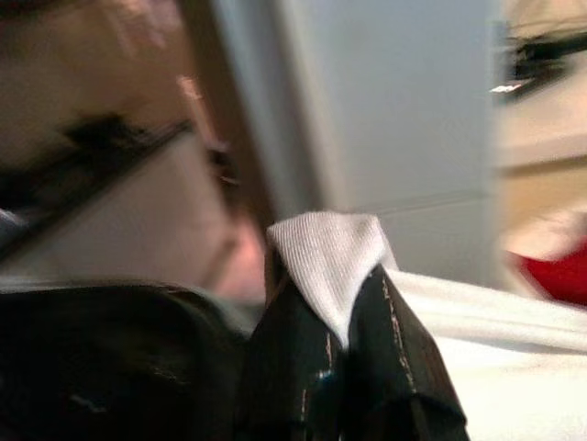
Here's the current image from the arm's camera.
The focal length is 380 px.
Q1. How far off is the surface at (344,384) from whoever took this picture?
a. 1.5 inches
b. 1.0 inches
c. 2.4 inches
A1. c.

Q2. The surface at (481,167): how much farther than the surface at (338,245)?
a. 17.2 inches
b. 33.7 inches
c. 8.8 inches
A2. c.

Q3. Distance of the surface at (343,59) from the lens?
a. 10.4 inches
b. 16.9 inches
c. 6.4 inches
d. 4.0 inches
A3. a.

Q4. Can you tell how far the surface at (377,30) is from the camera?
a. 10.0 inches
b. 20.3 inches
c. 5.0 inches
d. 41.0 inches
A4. a.

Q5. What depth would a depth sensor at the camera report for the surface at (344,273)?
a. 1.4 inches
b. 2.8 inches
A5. b.

